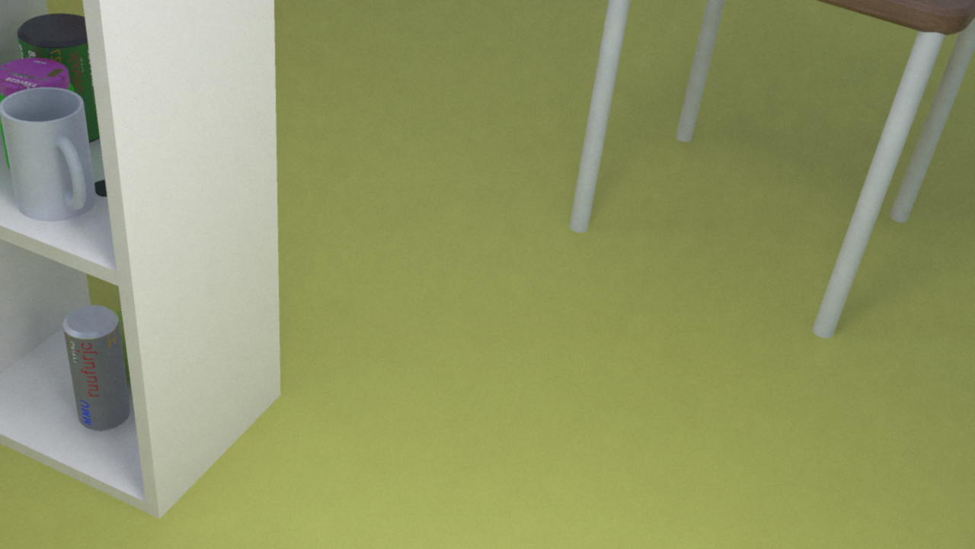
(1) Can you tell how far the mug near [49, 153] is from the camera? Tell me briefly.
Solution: Depth: 0.900m.
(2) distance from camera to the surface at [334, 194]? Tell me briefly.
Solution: 1.583m or so.
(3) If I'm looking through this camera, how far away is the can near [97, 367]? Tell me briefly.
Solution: The can near [97, 367] sits about 1.069m away.
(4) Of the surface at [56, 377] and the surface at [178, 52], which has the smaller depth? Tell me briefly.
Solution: It's the surface at [178, 52].
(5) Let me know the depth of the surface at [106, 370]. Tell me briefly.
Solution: Depth: 1.077m.
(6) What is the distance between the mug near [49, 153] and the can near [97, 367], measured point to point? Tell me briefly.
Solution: ~0.260m
